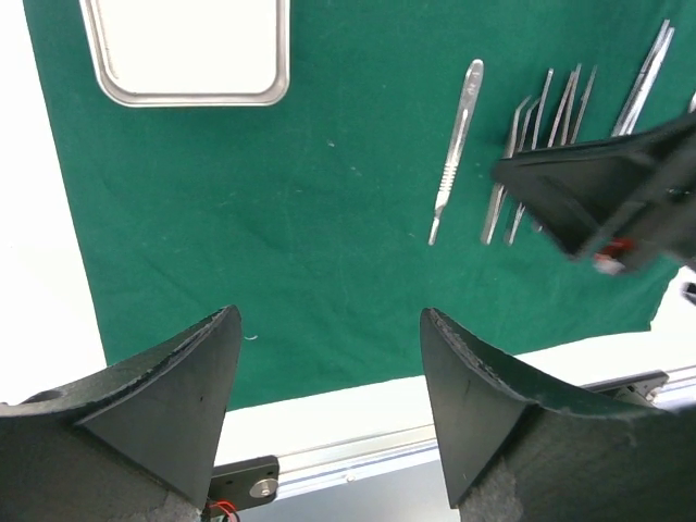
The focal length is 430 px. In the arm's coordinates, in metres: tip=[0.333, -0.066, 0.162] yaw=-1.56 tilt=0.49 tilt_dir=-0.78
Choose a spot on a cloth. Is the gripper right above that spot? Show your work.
Cloth: pixel (286, 211)
Spot straight below the gripper: (259, 177)
Error right in the image ≈ 0.016 m
Error up in the image ≈ -0.026 m
Image right, in the arm's axes = (cos(yaw), sin(yaw)) = (cos(-1.56), sin(-1.56)) = (0.011, -1.000)
Image up, in the arm's axes = (-sin(yaw), cos(yaw)) = (1.000, 0.011)
Move = error right * image right + error up * image up = 0.016 * (0.011, -1.000) + (-0.026) * (1.000, 0.011) = (-0.026, -0.016) m
Target = tip + move = (0.333, -0.066) + (-0.026, -0.016) = (0.307, -0.082) m
Distance to move = sqrt((-0.026)^2 + (-0.016)^2) = 0.031 m
Lined up (within 0.02 m)? 0.031 >= 0.02, so no
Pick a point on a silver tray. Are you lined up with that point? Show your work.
Silver tray: pixel (163, 53)
Spot straight below the gripper: (259, 177)
Error right in the image ≈ -0.041 m
Error up in the image ≈ 0.071 m
Image right, in the arm's axes = (cos(yaw), sin(yaw)) = (cos(-1.56), sin(-1.56)) = (0.011, -1.000)
Image up, in the arm's axes = (-sin(yaw), cos(yaw)) = (1.000, 0.011)
Move = error right * image right + error up * image up = -0.041 * (0.011, -1.000) + 0.071 * (1.000, 0.011) = (0.071, 0.042) m
Target = tip + move = (0.333, -0.066) + (0.071, 0.042) = (0.404, -0.024) m
Distance to move = sqrt(0.071^2 + 0.042^2) = 0.082 m
Lined up (within 0.02 m)? 0.082 >= 0.02, so no
